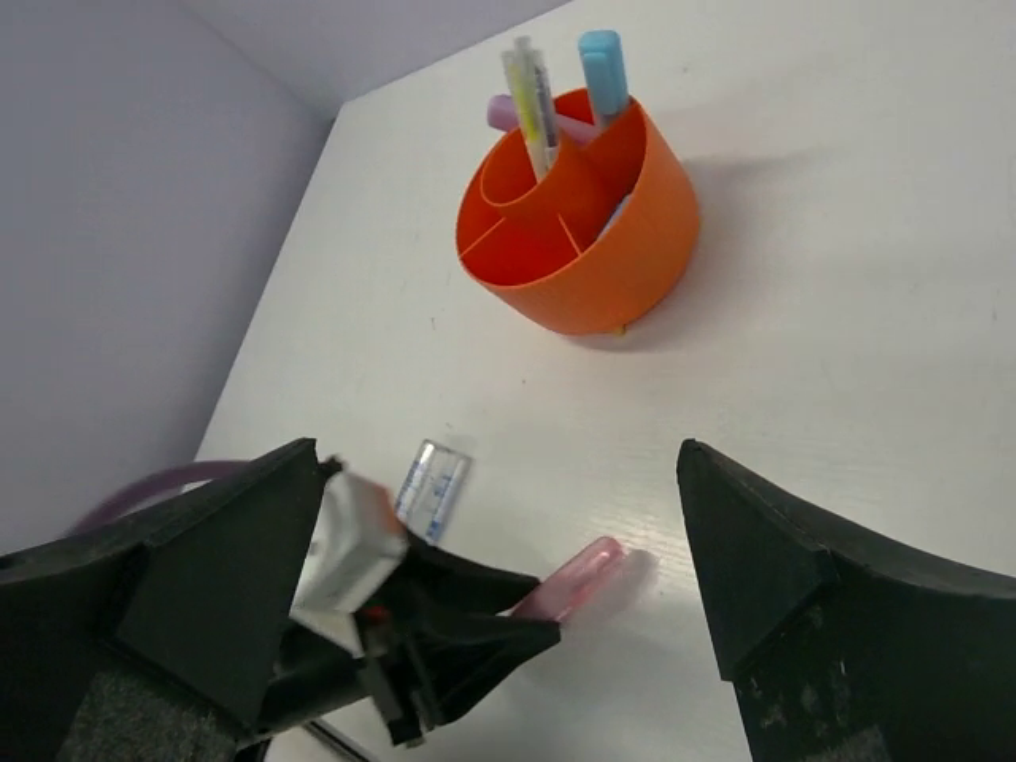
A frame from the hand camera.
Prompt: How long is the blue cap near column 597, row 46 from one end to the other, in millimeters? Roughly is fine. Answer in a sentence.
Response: The physical length of the blue cap near column 597, row 46 comes to roughly 47 millimetres.

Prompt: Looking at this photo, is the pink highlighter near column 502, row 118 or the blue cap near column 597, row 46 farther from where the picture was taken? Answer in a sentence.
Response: Comparing the blue cap near column 597, row 46 and the pink highlighter near column 502, row 118, the more distant object is the pink highlighter.

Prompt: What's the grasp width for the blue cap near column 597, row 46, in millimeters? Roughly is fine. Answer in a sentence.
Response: Measured across, the blue cap near column 597, row 46 comes to 22 millimetres.

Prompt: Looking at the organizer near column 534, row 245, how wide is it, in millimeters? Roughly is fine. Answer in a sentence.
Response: The breadth of the organizer near column 534, row 245 is about 155 millimetres.

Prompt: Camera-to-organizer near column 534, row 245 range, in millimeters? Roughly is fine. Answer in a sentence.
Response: The range from the camera to the organizer near column 534, row 245 is 411 millimetres.

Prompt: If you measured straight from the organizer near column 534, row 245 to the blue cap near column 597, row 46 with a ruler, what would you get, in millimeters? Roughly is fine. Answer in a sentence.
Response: The organizer near column 534, row 245 and the blue cap near column 597, row 46 are 124 millimetres apart.

